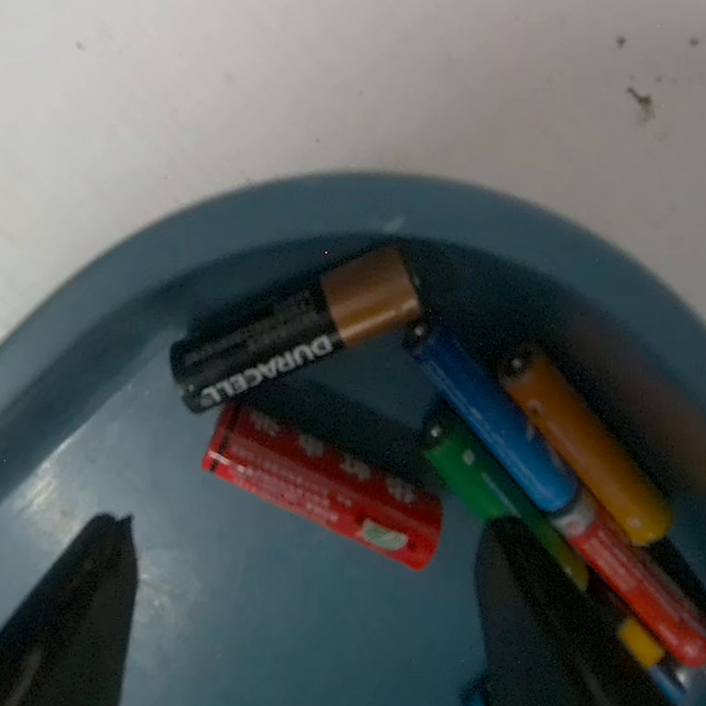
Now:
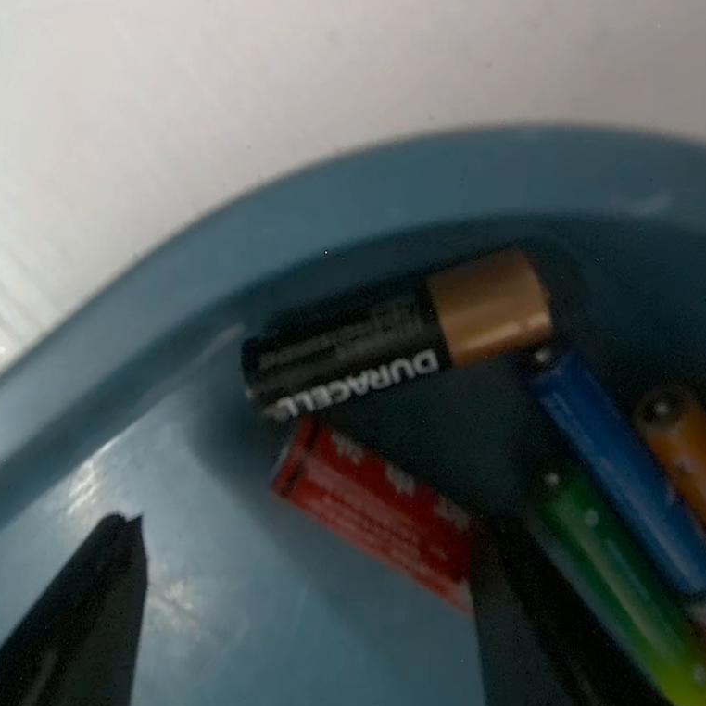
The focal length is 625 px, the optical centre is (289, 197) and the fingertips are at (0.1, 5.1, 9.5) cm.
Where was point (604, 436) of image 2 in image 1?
[473, 391]
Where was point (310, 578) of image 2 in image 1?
[247, 540]
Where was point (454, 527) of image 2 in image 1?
[357, 479]
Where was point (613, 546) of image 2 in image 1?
[488, 478]
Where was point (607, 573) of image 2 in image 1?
[485, 501]
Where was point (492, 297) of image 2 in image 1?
[371, 288]
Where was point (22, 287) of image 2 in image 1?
out of view
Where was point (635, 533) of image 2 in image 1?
[504, 465]
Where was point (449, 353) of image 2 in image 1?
[340, 336]
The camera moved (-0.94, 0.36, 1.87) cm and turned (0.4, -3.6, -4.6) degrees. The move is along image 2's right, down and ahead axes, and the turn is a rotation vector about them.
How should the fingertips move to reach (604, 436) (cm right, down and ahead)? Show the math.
Same point in image 1: (473, 391)
Lens distortion: small
With the camera's turn undone = (473, 391) rotated by (-0.4, 3.6, 4.6) degrees = (500, 416)
Shift in x = 500 - 604 = -104 px
Pixels from centre = 500 - 289 = 211 px
Depth = (focal length * move right - pixels from centre * move ahead) / shift = (625 * (-0.94) - 211 * 1.87) / (-104) = (-587.5 - 394.57) / (-104) = -982.07 / (-104) = 9.4 cm
Right of the camera ~ 4.8 cm
Down from the camera ~ 3.4 cm
Offset = (right, down, depth) - fingertips = (4.8, 3.4, 9.4) - (0.1, 5.1, 9.5) = (4.7, -1.7, -0.1) cm
Would the fingertips close on that exact spot? maybe
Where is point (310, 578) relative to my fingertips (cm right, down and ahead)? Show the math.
Same point in image 1: (247, 540)
Lens distortion: small
With the camera's turn undone = (247, 540) rotated by (-0.4, 3.6, 4.6) degrees = (259, 542)
Shift in x = 259 - 310 = -51 px
Pixels from centre = 259 - 289 = -30 px
Depth = (focal length * move right - pixels from centre * move ahead) / shift = (625 * (-0.94) - (-30) * 1.87) / (-51) = (-587.5 - (-56.1)) / (-51) = -531.4 / (-51) = 10.4 cm
Right of the camera ~ 0.4 cm
Down from the camera ~ 5.9 cm
Offset = (right, down, depth) - fingertips = (0.4, 5.9, 10.4) - (0.1, 5.1, 9.5) = (0.3, 0.8, 0.9) cm
Would the fingertips close on that exact spot? maybe
